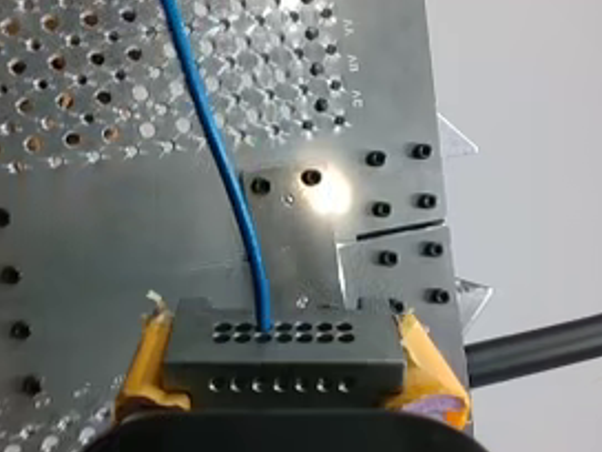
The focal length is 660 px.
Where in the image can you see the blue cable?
[211,136]

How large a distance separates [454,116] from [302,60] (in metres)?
0.114

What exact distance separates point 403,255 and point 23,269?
21.8 cm

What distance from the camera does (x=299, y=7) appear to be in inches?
15.00

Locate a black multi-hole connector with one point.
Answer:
(284,348)

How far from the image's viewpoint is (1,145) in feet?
1.122

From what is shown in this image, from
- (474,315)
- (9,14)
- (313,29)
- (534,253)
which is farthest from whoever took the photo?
(534,253)

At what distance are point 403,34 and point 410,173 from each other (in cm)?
8.2

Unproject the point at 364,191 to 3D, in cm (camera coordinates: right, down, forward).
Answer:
(3.7, -2.0, 39.9)

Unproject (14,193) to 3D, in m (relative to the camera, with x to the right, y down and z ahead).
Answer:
(-0.150, -0.017, 0.345)

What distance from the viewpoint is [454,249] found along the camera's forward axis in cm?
45.0

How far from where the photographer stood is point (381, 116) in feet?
1.309

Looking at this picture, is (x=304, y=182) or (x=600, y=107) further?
(x=600, y=107)

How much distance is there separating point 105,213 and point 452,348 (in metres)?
0.226

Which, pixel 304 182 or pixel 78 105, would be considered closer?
pixel 78 105

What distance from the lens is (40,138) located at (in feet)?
1.139

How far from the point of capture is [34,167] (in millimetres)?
347

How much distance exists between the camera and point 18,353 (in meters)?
0.350

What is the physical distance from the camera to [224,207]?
37.7cm
